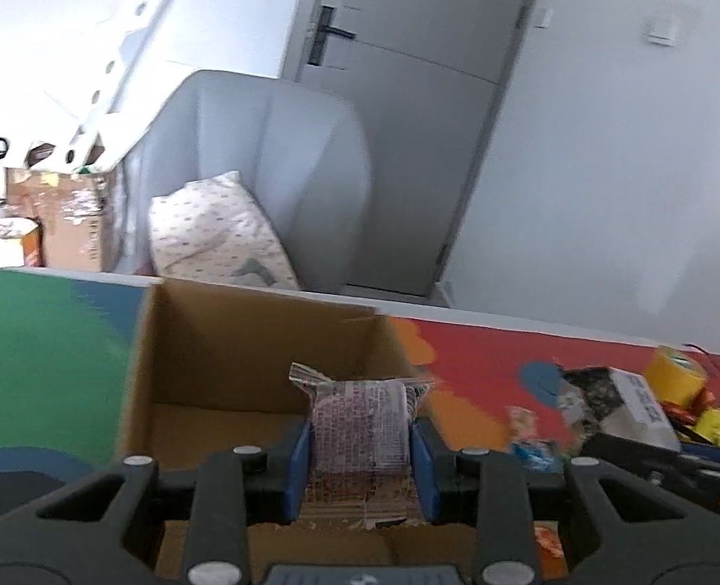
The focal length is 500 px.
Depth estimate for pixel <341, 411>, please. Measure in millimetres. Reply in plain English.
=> Seen from the camera, pixel <341, 411> lies at a depth of 137 mm.
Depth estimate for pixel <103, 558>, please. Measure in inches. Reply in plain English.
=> Pixel <103, 558> appears at a camera distance of 2.2 in.
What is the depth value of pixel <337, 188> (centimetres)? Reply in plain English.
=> Pixel <337, 188> is at a depth of 99.7 cm.
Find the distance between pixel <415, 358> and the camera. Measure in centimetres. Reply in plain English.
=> The camera sees pixel <415, 358> at a depth of 48.4 cm.
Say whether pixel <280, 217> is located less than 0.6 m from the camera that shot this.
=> no
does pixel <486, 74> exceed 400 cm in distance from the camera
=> no
